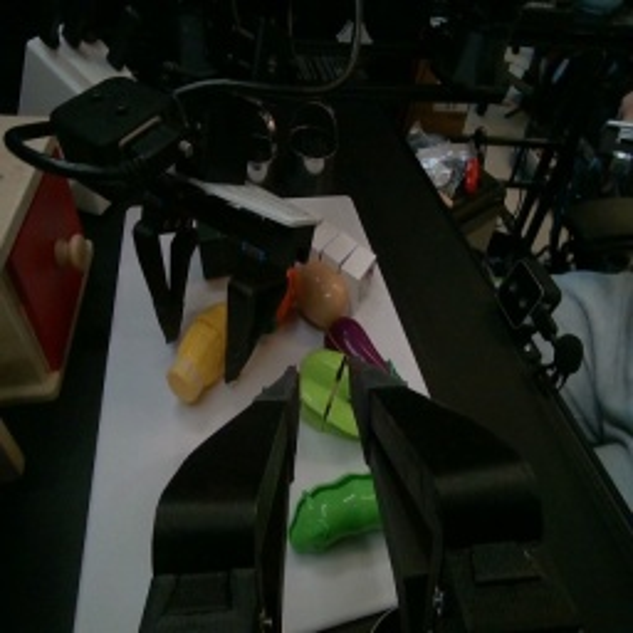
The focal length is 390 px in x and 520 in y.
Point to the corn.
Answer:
(203, 354)

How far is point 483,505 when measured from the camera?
0.07m

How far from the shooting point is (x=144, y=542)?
262mm

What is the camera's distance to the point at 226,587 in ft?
0.23
